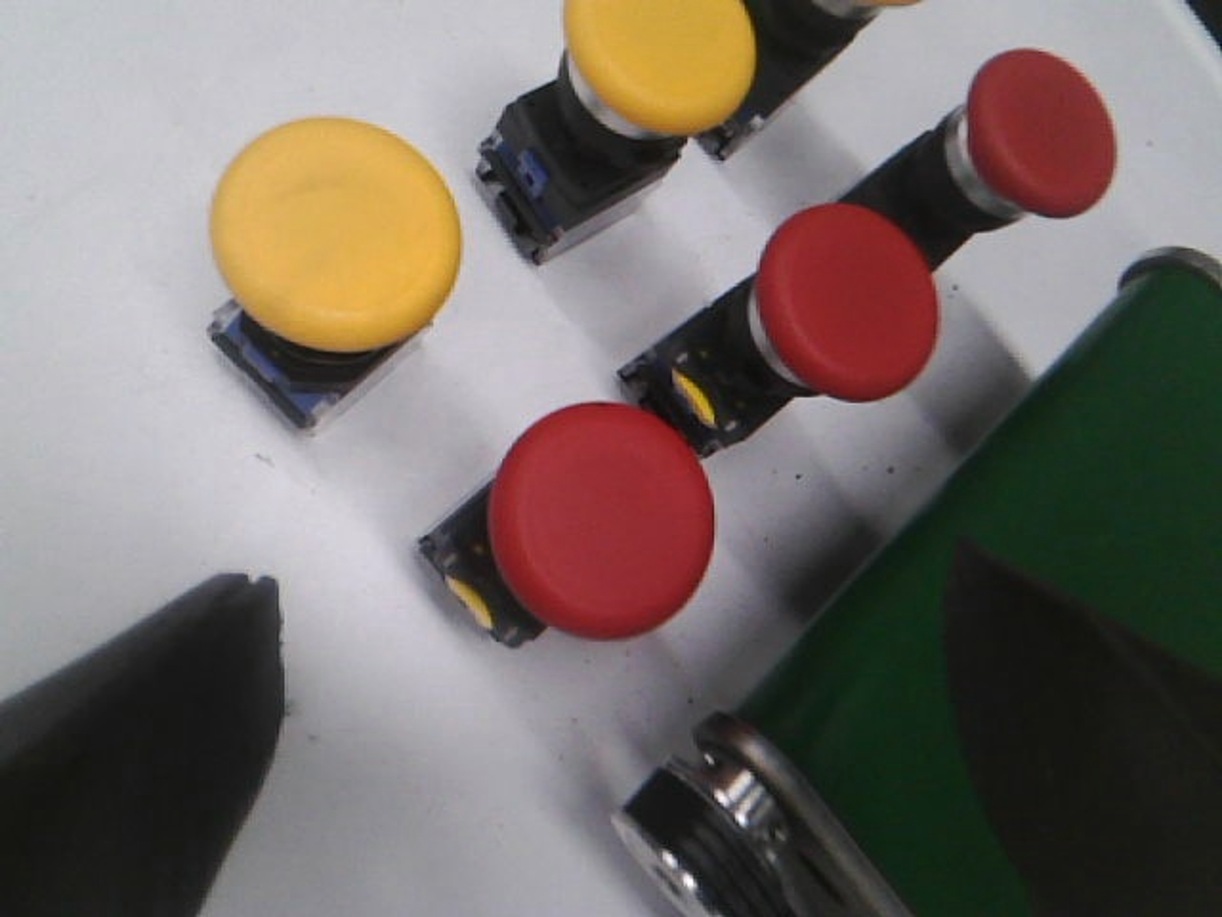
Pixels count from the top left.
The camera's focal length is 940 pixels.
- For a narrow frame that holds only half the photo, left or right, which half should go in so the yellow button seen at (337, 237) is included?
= left
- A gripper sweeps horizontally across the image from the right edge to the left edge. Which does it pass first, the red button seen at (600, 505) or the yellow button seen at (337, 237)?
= the red button
